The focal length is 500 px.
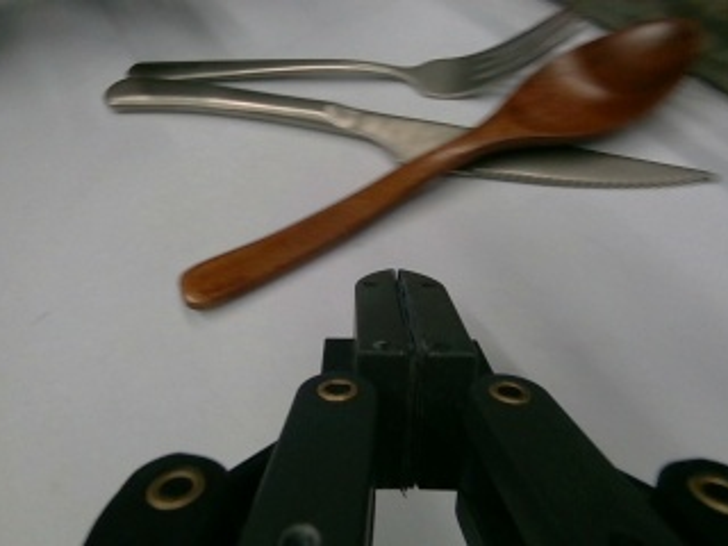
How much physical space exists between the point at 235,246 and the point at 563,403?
109mm

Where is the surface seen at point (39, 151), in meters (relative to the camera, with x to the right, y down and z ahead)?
(-0.139, -0.052, 0.206)

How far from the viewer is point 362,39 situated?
0.216 m

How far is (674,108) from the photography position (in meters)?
0.170

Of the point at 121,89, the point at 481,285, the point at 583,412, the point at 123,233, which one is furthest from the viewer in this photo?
the point at 121,89

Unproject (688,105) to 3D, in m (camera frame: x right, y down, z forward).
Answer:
(0.109, -0.056, 0.170)

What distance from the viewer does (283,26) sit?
23.0cm

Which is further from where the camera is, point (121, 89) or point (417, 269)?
point (121, 89)

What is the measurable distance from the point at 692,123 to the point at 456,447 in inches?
5.95

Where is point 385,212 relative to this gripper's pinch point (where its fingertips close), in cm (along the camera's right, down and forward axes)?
(0.2, -2.6, 5.1)

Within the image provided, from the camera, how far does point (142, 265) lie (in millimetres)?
165

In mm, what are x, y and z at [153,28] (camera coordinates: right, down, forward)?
(-107, -124, 246)

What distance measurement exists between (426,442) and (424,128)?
0.128m

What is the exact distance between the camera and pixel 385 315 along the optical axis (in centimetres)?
8.6

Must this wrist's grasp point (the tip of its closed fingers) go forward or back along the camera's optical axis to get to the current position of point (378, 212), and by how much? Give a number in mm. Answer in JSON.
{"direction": "forward", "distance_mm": 45}

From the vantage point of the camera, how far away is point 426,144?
171 mm

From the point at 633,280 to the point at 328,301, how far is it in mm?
86

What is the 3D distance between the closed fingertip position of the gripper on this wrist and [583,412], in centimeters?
5.7

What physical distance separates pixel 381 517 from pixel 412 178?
0.098 meters

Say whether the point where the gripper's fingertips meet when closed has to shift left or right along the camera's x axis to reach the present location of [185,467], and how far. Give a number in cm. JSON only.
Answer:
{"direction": "left", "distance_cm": 2.5}

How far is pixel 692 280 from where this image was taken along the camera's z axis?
0.137 metres

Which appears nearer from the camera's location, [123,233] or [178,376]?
[178,376]

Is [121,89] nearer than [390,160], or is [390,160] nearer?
[390,160]

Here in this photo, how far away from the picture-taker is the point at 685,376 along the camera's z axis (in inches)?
4.87

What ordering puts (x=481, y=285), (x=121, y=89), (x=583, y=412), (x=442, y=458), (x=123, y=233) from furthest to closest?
(x=121, y=89) → (x=123, y=233) → (x=481, y=285) → (x=583, y=412) → (x=442, y=458)

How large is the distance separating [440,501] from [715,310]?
0.289ft

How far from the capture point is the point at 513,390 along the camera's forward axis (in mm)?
70
